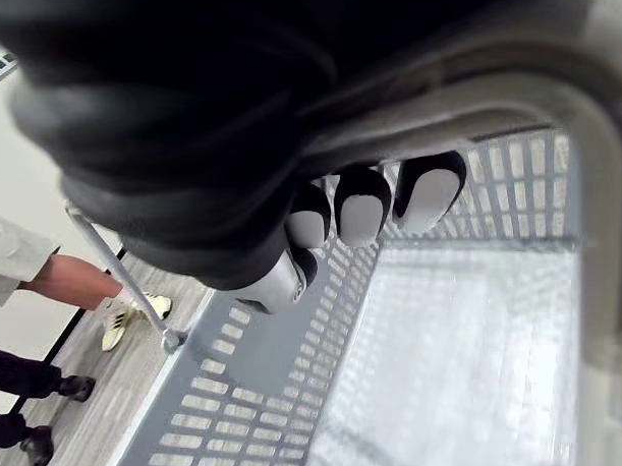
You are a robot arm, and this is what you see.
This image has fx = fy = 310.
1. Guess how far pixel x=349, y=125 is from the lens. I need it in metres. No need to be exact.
It's roughly 0.07 m from the lens.
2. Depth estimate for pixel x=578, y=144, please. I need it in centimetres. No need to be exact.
Somewhere near 7 cm.
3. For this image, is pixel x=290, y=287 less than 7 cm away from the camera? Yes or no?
no
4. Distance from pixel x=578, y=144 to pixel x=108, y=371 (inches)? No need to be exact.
approx 79 in
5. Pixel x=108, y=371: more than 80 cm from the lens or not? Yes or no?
yes
